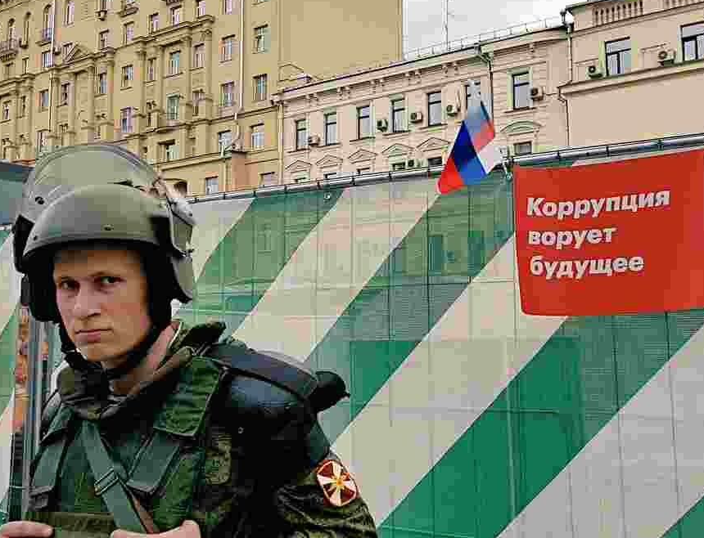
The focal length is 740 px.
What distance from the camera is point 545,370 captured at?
337 centimetres

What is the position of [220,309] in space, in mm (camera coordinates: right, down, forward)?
(-732, 227, 4136)

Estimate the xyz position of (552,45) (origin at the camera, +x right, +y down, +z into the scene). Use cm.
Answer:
(669, -748, 2458)

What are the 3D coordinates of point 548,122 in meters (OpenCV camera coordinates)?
(6.68, -5.00, 24.99)

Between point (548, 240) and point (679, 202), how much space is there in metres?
0.57

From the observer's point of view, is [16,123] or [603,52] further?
[16,123]

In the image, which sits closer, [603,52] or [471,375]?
[471,375]

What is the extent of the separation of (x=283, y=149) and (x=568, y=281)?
94.2 feet

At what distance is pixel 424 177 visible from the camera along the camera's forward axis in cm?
373

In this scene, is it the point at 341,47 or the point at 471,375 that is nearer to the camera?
the point at 471,375

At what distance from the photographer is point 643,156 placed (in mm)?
3204

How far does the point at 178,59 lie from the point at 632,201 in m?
35.8

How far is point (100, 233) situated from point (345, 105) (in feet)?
94.0

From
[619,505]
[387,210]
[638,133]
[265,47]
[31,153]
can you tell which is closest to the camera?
[619,505]

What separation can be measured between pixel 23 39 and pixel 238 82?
57.5 feet

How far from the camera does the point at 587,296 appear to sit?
10.7 feet

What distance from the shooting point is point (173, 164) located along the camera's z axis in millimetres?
33714

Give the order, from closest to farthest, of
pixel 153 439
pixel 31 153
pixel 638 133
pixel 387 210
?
pixel 153 439 < pixel 387 210 < pixel 638 133 < pixel 31 153

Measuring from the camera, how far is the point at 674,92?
2203 centimetres

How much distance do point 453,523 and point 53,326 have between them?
2171 millimetres

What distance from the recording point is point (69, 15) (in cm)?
4167

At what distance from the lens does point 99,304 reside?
1624 millimetres

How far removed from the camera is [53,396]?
1995 mm
